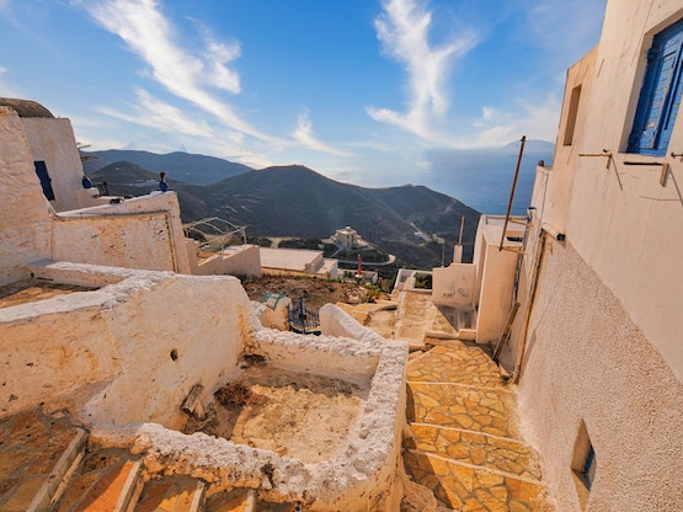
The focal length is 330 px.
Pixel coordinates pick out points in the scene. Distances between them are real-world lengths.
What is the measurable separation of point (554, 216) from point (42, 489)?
8.23 meters

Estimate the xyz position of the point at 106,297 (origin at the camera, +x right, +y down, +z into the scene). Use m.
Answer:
(-2.81, 0.49, 3.93)

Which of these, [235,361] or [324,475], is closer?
[324,475]

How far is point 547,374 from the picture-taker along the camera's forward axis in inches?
225

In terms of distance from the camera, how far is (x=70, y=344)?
3603mm

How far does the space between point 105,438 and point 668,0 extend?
7.17 meters

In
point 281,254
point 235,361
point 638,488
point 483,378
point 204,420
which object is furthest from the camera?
point 281,254

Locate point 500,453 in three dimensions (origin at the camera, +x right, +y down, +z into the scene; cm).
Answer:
(277, 344, 566)

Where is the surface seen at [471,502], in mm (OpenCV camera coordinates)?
(1924, 3632, 4782)

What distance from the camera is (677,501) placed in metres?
2.29

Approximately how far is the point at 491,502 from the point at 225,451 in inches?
156

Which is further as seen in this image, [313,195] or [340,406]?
[313,195]

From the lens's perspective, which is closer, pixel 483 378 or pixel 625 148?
pixel 625 148

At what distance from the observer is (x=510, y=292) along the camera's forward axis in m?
9.24

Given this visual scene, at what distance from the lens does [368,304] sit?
1554 centimetres

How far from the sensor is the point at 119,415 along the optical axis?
381 centimetres

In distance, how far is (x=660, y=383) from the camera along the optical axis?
266cm

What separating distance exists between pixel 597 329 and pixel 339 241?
3720cm

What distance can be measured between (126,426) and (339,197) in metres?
76.8

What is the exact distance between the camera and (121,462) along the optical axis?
3246mm

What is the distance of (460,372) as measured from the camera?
835cm

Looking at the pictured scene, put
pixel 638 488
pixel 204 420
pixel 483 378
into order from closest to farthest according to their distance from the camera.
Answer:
1. pixel 638 488
2. pixel 204 420
3. pixel 483 378

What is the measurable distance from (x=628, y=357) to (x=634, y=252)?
1050 mm
